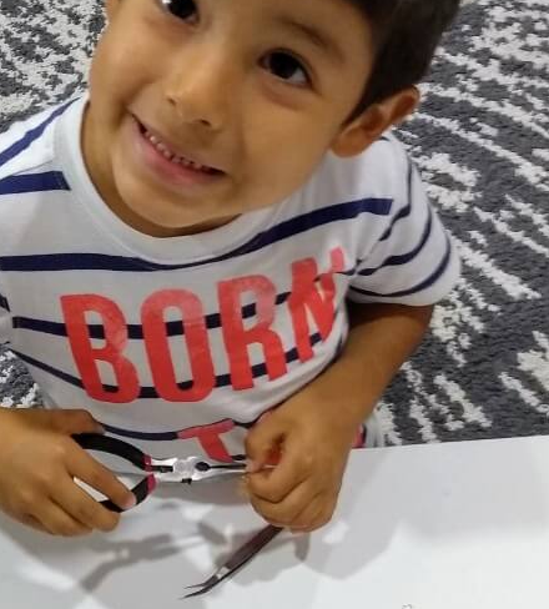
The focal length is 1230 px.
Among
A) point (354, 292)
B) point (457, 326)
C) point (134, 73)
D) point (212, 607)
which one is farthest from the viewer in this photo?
point (457, 326)

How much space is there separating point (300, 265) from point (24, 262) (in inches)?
5.8

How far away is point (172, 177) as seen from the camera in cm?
54

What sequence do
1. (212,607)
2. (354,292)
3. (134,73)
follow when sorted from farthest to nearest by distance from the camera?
(354,292), (212,607), (134,73)

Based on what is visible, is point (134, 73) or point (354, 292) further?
point (354, 292)

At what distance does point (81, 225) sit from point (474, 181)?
0.73 m

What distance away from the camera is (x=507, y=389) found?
116cm

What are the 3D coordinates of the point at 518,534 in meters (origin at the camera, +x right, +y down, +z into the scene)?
(0.13, 0.12, 0.65)

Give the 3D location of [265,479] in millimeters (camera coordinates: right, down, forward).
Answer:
(-5, 90, 630)

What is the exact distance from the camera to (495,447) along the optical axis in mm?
682

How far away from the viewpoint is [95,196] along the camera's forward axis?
61cm

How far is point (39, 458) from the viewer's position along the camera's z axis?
619mm

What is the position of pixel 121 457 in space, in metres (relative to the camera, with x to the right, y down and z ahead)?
(-0.09, 0.09, 0.71)

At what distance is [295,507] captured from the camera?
24.8 inches

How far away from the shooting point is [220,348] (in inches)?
27.0

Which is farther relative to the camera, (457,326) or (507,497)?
(457,326)

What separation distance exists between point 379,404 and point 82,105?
60cm

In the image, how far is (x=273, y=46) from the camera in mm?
506

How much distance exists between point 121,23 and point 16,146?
13 centimetres

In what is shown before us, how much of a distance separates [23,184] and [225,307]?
13 centimetres

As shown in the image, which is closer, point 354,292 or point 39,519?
point 39,519

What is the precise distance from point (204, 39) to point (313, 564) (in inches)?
11.1

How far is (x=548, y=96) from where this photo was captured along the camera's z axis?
134 centimetres
